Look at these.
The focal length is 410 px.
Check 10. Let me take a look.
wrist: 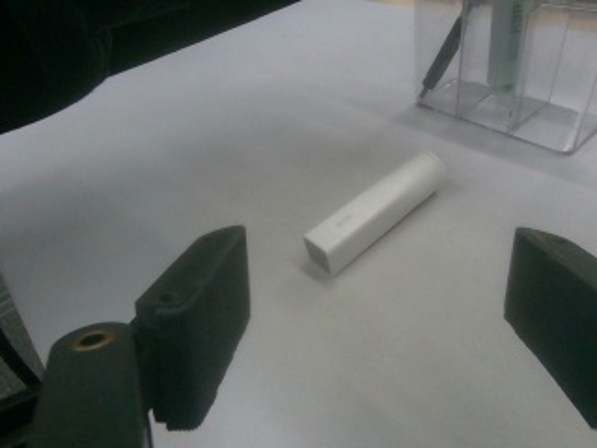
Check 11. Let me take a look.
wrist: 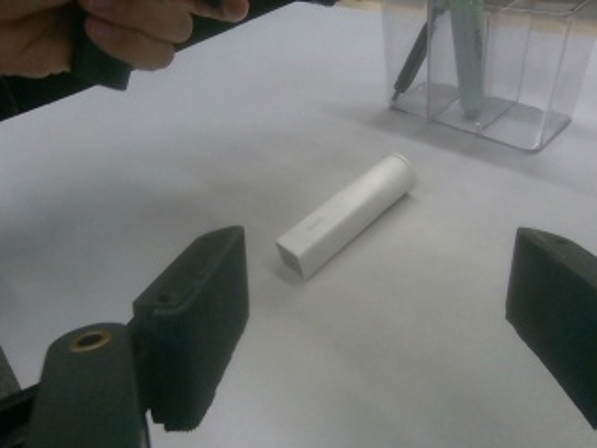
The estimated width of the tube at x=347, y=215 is 1 inch.
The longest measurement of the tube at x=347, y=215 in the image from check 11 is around 4 inches.
